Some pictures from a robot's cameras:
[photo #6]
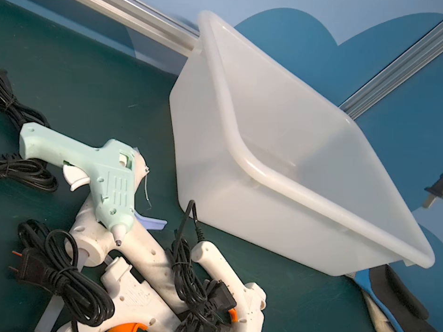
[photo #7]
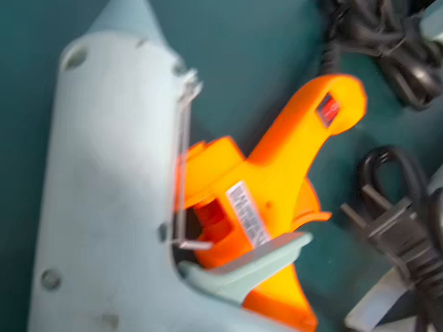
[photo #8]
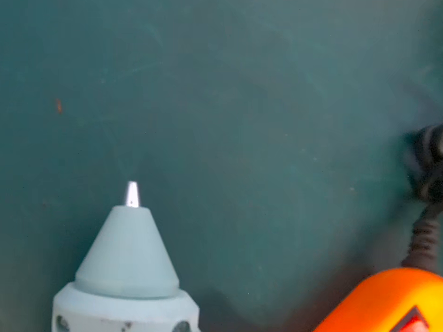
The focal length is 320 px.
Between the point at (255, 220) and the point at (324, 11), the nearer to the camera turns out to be the point at (255, 220).
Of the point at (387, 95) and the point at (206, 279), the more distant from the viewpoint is the point at (387, 95).
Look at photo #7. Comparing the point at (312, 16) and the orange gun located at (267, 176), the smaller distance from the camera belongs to the orange gun located at (267, 176).
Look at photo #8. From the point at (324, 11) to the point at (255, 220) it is 84 mm.
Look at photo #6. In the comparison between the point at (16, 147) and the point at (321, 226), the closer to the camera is the point at (16, 147).
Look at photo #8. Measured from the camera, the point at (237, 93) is 128 mm away.
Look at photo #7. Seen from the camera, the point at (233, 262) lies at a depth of 114 mm.
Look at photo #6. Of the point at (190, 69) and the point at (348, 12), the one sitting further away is the point at (348, 12).
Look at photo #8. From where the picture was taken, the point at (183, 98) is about 118 mm away.
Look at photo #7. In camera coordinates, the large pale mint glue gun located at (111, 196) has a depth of 81 mm.
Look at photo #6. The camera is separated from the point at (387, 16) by 691 mm.
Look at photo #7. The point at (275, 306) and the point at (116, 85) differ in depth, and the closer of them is the point at (116, 85).
